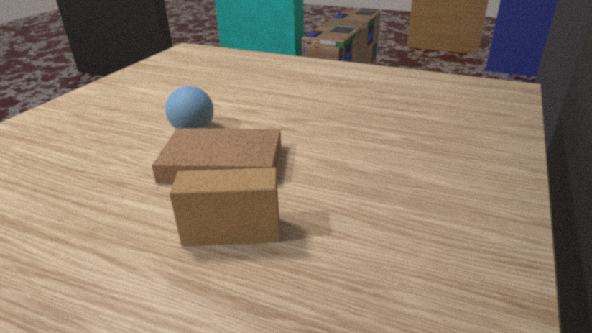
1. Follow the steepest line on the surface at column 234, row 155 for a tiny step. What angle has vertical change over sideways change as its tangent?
0 deg.
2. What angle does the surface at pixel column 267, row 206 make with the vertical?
0 deg.
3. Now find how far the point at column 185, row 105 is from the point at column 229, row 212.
235mm.
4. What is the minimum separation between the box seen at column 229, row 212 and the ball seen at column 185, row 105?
180mm.
